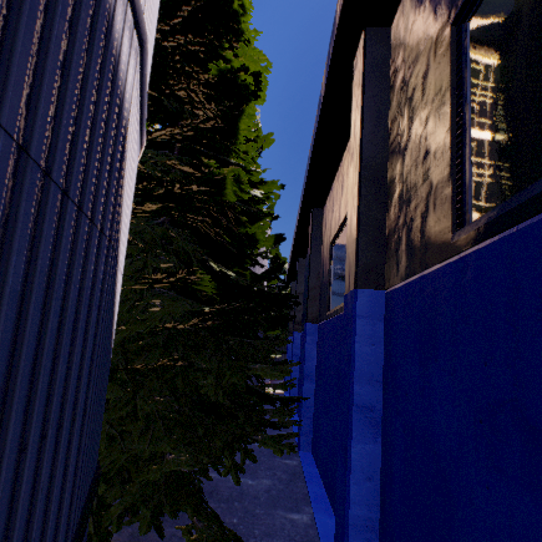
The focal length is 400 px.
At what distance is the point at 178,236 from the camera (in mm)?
8569

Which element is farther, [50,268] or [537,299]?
[537,299]

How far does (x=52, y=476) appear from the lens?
168 centimetres

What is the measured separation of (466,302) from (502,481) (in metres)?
1.52

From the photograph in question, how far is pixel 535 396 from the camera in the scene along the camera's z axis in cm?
283

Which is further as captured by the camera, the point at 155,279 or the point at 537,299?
the point at 155,279

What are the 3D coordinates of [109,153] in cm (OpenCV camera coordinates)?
(-87, -63, 209)

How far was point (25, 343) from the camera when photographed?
1.31 metres

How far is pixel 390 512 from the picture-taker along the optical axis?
18.5 ft

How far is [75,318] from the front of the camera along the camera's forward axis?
1791 mm

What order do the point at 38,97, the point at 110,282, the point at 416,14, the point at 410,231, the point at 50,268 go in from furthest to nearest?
the point at 416,14 → the point at 410,231 → the point at 110,282 → the point at 50,268 → the point at 38,97

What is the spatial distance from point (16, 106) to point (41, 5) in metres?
0.37

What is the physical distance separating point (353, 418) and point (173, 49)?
9.90 meters

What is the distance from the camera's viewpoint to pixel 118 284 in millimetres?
3366

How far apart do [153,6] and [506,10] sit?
10.5 ft

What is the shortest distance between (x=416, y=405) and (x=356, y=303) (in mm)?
2119

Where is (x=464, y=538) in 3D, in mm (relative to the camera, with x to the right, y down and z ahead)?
(1686, 2365, 3610)

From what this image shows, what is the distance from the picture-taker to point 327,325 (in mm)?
13741

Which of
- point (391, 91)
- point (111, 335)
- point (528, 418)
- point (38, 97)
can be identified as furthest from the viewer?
point (391, 91)

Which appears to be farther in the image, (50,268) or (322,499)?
(322,499)

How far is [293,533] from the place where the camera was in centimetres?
873

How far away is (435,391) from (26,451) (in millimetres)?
4117

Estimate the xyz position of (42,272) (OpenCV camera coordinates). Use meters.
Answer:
(-0.83, 0.01, 1.39)
